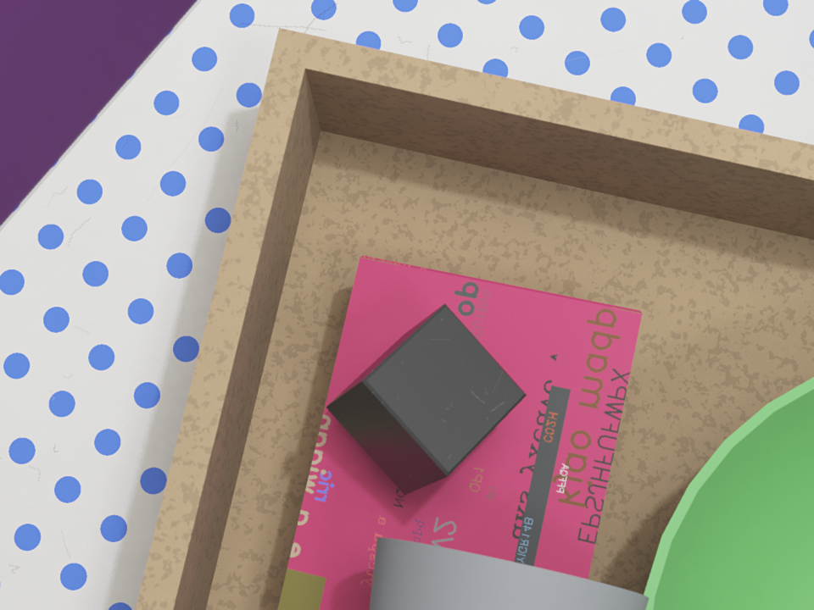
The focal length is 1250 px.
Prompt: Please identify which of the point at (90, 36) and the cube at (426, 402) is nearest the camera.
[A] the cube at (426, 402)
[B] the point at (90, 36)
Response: [A] the cube at (426, 402)

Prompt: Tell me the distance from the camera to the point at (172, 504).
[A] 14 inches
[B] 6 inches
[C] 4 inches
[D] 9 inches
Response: [A] 14 inches

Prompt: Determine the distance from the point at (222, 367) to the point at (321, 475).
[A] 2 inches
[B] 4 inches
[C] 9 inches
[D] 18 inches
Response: [A] 2 inches

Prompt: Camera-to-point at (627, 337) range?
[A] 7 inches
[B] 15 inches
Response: [B] 15 inches

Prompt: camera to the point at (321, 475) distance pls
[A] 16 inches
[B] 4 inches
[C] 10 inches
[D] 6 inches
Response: [A] 16 inches

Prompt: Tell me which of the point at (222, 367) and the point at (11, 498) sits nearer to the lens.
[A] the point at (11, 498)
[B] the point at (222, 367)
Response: [B] the point at (222, 367)

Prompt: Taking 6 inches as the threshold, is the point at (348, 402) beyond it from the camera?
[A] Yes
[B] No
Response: [A] Yes

